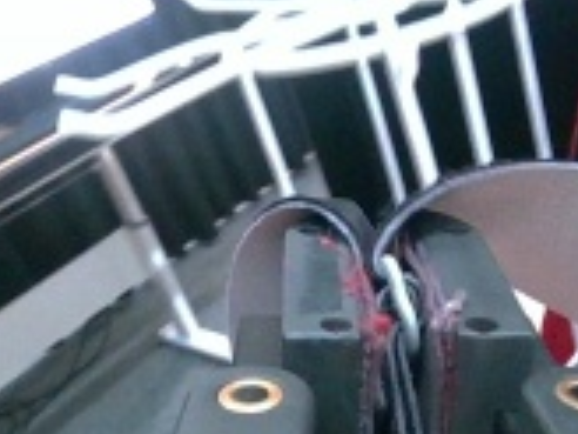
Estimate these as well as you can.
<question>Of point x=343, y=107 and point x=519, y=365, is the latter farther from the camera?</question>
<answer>No.</answer>
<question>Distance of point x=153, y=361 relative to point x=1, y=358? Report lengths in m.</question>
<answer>0.46 metres.</answer>
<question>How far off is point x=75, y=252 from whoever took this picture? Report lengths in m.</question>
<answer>2.33 metres.</answer>
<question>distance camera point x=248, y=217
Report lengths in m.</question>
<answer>2.82 metres.</answer>
